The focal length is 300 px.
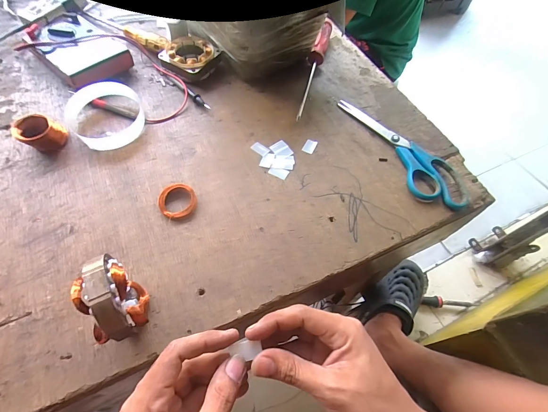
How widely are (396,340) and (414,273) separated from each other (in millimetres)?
195

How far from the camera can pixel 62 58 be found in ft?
1.450

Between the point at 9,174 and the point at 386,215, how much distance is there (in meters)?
0.475

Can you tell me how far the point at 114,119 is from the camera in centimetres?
43.7

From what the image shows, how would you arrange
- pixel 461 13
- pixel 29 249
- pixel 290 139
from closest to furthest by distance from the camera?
pixel 29 249 < pixel 290 139 < pixel 461 13

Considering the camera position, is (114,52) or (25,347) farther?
(114,52)

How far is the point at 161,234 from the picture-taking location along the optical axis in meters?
0.350

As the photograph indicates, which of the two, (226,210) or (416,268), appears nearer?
(226,210)

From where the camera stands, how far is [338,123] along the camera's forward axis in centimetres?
46.3

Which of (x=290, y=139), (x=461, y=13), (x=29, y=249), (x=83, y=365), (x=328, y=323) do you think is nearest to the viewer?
(x=328, y=323)

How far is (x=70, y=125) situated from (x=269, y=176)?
0.940ft

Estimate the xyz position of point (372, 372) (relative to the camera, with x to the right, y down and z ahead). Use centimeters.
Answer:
(7.4, 12.5, 22.7)

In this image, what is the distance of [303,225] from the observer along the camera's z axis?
369 millimetres

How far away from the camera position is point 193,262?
0.334 meters

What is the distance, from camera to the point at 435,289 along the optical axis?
85.1 cm

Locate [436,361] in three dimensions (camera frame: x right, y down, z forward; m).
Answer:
(0.275, 0.262, 0.510)

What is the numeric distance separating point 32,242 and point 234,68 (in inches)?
14.65

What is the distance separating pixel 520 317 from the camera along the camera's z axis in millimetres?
406

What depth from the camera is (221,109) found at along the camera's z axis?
464 mm

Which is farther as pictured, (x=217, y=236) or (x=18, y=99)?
(x=18, y=99)

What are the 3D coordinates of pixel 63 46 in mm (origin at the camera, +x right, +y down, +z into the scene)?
(-317, -241, 455)

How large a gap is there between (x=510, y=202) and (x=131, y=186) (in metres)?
1.553

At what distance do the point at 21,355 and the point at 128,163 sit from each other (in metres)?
0.231
